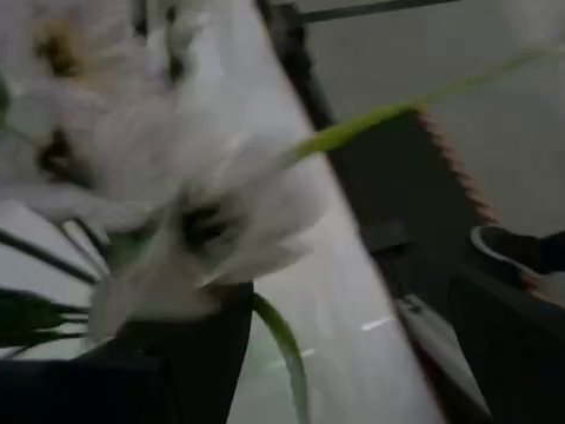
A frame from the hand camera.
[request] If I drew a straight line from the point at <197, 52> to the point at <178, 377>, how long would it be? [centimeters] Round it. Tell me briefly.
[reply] About 46 centimetres, straight-line.
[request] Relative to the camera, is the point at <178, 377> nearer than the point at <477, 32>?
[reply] Yep.
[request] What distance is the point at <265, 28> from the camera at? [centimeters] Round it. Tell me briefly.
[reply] Approximately 49 centimetres.
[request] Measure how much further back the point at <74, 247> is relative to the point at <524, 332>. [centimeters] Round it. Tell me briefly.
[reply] 28 centimetres more distance.
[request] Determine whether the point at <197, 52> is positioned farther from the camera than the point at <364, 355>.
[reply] Yep.
